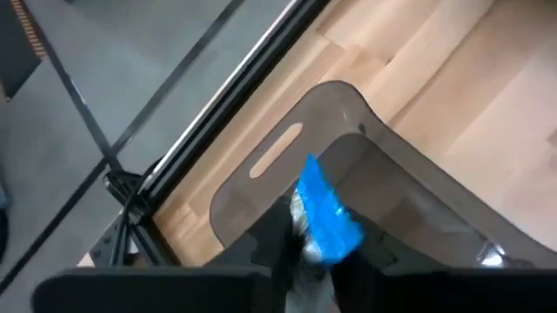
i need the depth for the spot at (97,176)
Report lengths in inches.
about 63.4 inches
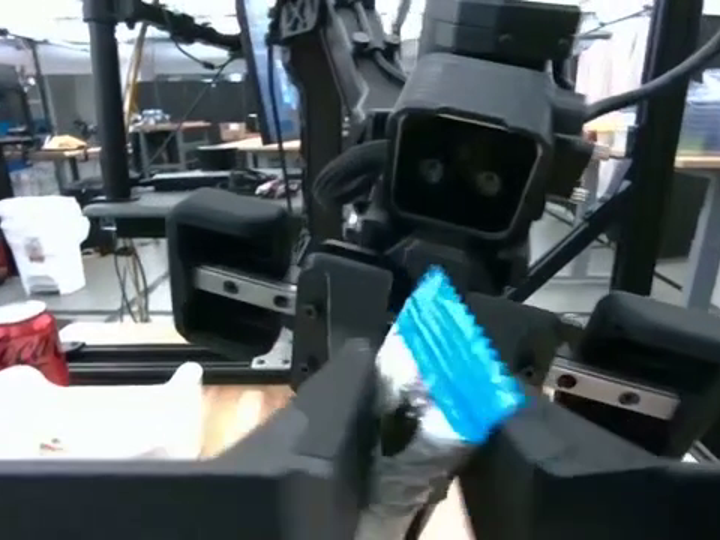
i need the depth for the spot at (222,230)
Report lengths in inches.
about 6.4 inches
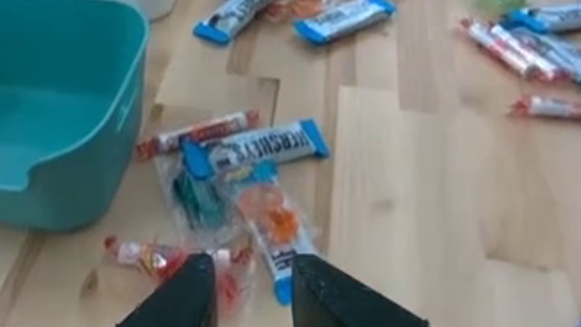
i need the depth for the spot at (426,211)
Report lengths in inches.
about 14.4 inches
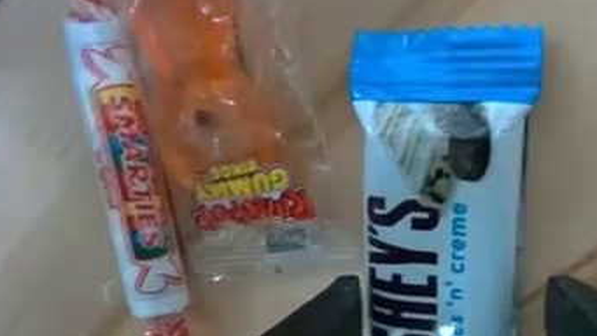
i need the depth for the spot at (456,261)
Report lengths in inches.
about 3.8 inches
